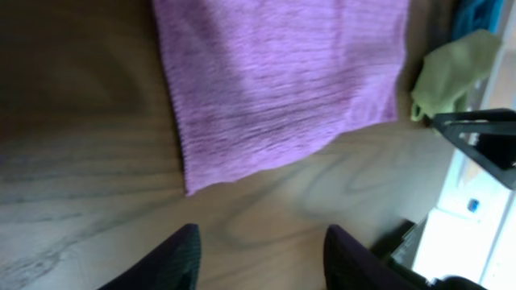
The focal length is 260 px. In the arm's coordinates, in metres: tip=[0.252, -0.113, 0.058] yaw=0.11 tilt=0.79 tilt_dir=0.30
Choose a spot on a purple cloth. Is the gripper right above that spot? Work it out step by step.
Purple cloth: at (282, 65)
Spot straight below the gripper: (165, 175)
Offset right in the image ≈ 0.091 m
Offset up in the image ≈ 0.057 m
Image right, in the arm's axes = (cos(yaw), sin(yaw)) = (cos(0.11), sin(0.11)) = (0.994, 0.110)
Image up, in the arm's axes = (-sin(yaw), cos(yaw)) = (-0.110, 0.994)
Move = offset right · image right + offset up · image up = 0.091 · (0.994, 0.110) + 0.057 · (-0.110, 0.994) = (0.084, 0.067) m
Target = tip + move = (0.252, -0.113) + (0.084, 0.067) = (0.336, -0.046) m
Length of the move = √(0.084² + 0.067²) = 0.107 m
Lined up (within 0.02 m)? 0.107 ≥ 0.02, so no
